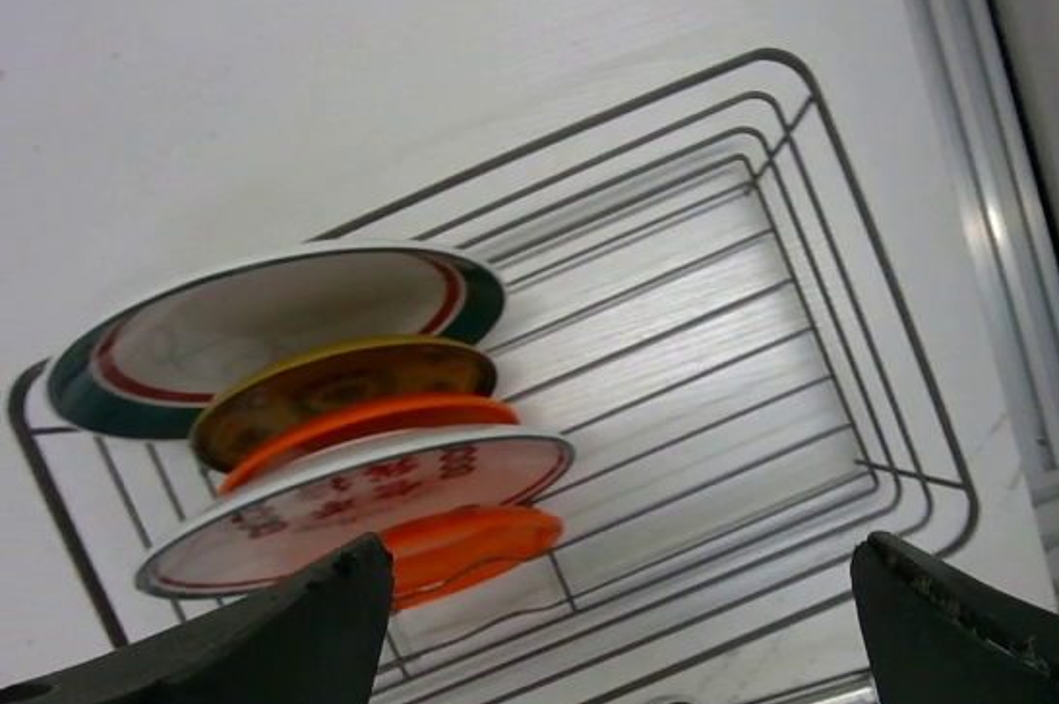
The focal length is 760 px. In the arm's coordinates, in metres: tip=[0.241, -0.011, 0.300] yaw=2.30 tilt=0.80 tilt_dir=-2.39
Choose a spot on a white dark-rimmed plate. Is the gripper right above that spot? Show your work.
White dark-rimmed plate: at (136, 380)
Going straight down, the gripper lands at: (635, 447)
Gap right in the picture: about -0.219 m
Gap up in the picture: about 0.040 m
Picture right, in the arm's axes = (cos(yaw), sin(yaw)) = (cos(2.30), sin(2.30)) = (-0.666, 0.746)
Picture up, in the arm's axes = (-sin(yaw), cos(yaw)) = (-0.746, -0.666)
Move = gap right * picture right + gap up * picture up = -0.219 * (-0.666, 0.746) + 0.040 * (-0.746, -0.666) = (0.116, -0.190) m
Target = tip + move = (0.241, -0.011) + (0.116, -0.190) = (0.357, -0.201) m
Distance to move = sqrt(0.116^2 + (-0.190)^2) = 0.223 m
Lined up (within 0.02 m)? 0.223 >= 0.02, so no
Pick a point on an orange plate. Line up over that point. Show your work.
Orange plate: at (411, 412)
Going straight down, the gripper lands at: (635, 447)
Gap right in the picture: about -0.096 m
Gap up in the picture: about 0.024 m
Picture right, in the arm's axes = (cos(yaw), sin(yaw)) = (cos(2.30), sin(2.30)) = (-0.666, 0.746)
Picture up, in the arm's axes = (-sin(yaw), cos(yaw)) = (-0.746, -0.666)
Move = gap right * picture right + gap up * picture up = -0.096 * (-0.666, 0.746) + 0.024 * (-0.746, -0.666) = (0.046, -0.088) m
Target = tip + move = (0.241, -0.011) + (0.046, -0.088) = (0.287, -0.099) m
Distance to move = sqrt(0.046^2 + (-0.088)^2) = 0.099 m
Lined up before the move (within 0.02 m)? 0.099 >= 0.02, so no
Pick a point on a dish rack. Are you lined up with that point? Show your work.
Dish rack: at (707, 325)
Going straight down, the gripper lands at: (635, 447)
Gap right in the picture: about 0.043 m
Gap up in the picture: about 0.073 m
Picture right, in the arm's axes = (cos(yaw), sin(yaw)) = (cos(2.30), sin(2.30)) = (-0.666, 0.746)
Picture up, in the arm's axes = (-sin(yaw), cos(yaw)) = (-0.746, -0.666)
Move = gap right * picture right + gap up * picture up = 0.043 * (-0.666, 0.746) + 0.073 * (-0.746, -0.666) = (-0.083, -0.017) m
Target = tip + move = (0.241, -0.011) + (-0.083, -0.017) = (0.158, -0.028) m
Distance to move = sqrt((-0.083)^2 + (-0.017)^2) = 0.085 m
Lined up (within 0.02 m)? 0.085 >= 0.02, so no
